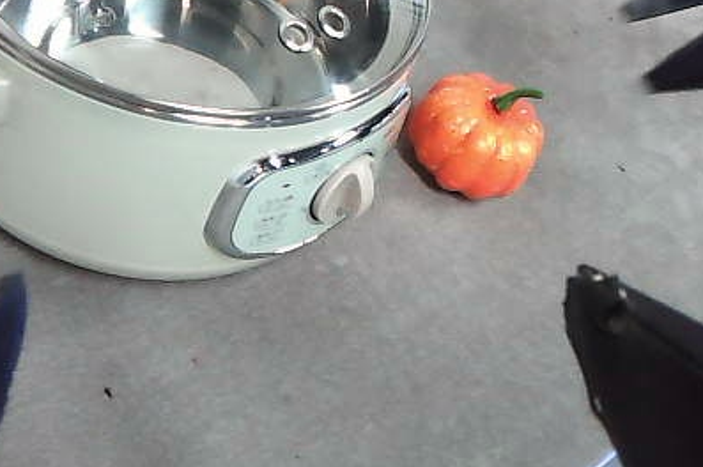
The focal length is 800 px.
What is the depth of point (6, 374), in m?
0.12
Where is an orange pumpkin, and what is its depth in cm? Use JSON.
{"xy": [473, 128], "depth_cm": 48.1}
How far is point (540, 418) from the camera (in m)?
0.42
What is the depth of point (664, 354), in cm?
10.4
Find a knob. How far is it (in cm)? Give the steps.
Pixel: (344, 195)
Edges: (319, 221), (373, 167)
Span in pixels = √((373 − 319)² + (221 − 167)²) = 76 px
Real span ≈ 3.5 cm
Distance from the camera = focal length × real span ÷ span in pixels = 800 × 3.5 ÷ 76 = 36.8 cm
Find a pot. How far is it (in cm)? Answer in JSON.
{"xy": [167, 9], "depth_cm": 50.1}
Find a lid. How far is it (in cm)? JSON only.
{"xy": [218, 0], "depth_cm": 49.5}
